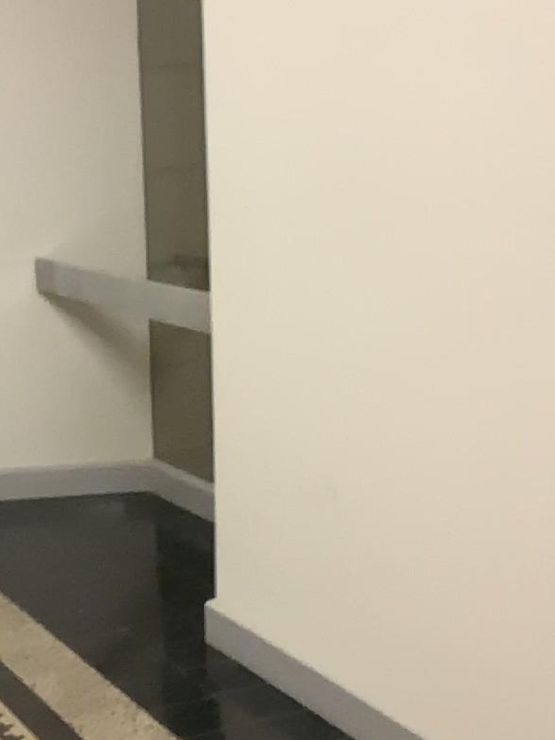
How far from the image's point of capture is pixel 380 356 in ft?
11.4

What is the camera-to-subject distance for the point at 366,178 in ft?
11.3

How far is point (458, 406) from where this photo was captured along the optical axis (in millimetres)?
3224

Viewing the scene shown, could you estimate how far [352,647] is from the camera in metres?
3.69

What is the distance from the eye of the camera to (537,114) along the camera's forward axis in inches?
114

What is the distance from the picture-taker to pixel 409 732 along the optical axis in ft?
11.4

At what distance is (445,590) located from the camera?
3340 mm
